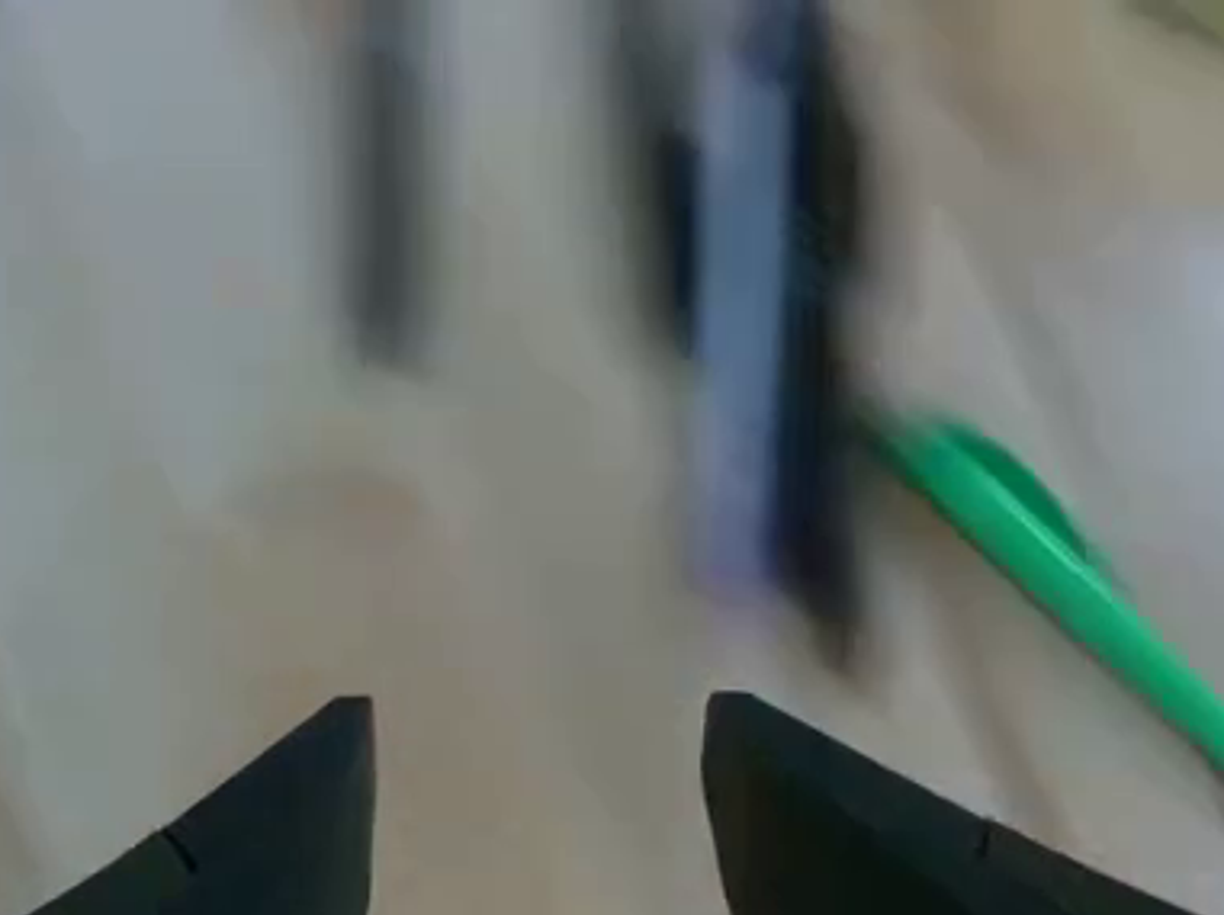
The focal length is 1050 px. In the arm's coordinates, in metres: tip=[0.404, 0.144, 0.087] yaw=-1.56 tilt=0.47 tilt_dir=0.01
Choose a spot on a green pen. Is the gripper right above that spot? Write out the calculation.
Green pen: pixel (1113, 627)
Spot straight below the gripper: (521, 731)
Offset right in the picture ≈ 0.123 m
Offset up in the picture ≈ 0.021 m
Picture right, in the arm's axes = (cos(yaw), sin(yaw)) = (cos(-1.56), sin(-1.56)) = (0.011, -1.000)
Picture up, in the arm's axes = (-sin(yaw), cos(yaw)) = (1.000, 0.011)
Move = offset right × picture right + offset up × picture up = 0.123 × (0.011, -1.000) + 0.021 × (1.000, 0.011) = (0.022, -0.123) m
Goal = tip + move = (0.404, 0.144) + (0.022, -0.123) = (0.426, 0.021) m
Distance to move = √(0.022² + (-0.123)²) = 0.125 m
Lined up (within 0.02 m)? 0.125 ≥ 0.02, so no
